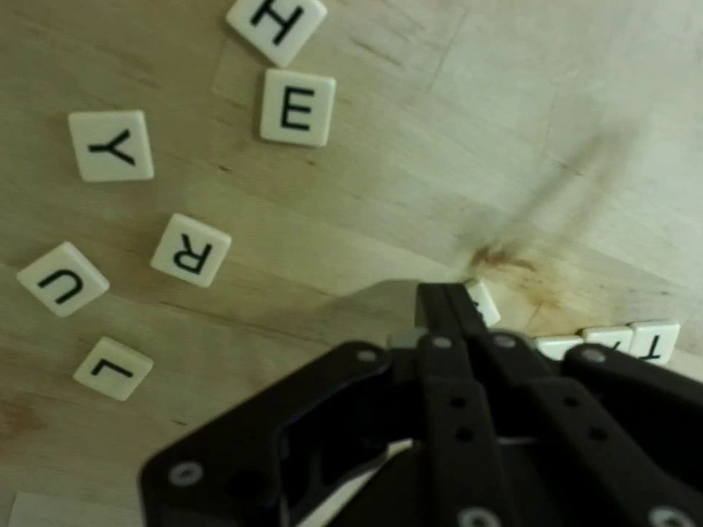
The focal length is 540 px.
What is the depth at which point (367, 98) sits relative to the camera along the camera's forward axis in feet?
0.499

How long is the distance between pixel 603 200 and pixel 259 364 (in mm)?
129

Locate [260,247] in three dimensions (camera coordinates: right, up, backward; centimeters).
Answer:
(-2.9, 0.5, -16.8)

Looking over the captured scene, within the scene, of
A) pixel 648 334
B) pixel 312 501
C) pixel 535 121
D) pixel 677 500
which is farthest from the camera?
pixel 648 334

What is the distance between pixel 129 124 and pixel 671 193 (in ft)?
0.560

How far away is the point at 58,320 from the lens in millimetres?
168

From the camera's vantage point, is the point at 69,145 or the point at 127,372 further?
the point at 127,372

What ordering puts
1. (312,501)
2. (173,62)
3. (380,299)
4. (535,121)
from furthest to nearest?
(380,299), (535,121), (173,62), (312,501)

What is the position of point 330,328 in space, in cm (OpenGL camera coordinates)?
(-0.7, -2.2, -18.5)

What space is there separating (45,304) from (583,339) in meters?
0.183

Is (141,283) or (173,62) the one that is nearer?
(173,62)

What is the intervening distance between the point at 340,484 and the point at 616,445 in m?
0.056

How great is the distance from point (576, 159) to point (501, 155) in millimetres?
25

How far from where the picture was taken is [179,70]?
0.141m

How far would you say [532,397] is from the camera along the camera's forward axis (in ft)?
0.327

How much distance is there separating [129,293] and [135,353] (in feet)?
0.071

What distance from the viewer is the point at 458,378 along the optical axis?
0.106 m

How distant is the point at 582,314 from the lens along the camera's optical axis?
0.654 ft

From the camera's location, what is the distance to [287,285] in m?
0.175

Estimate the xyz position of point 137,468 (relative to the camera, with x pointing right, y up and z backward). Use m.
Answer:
(-0.081, -0.077, -0.201)

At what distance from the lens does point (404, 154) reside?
0.161m

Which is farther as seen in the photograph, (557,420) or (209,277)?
(209,277)

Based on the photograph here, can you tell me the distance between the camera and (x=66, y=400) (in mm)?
182
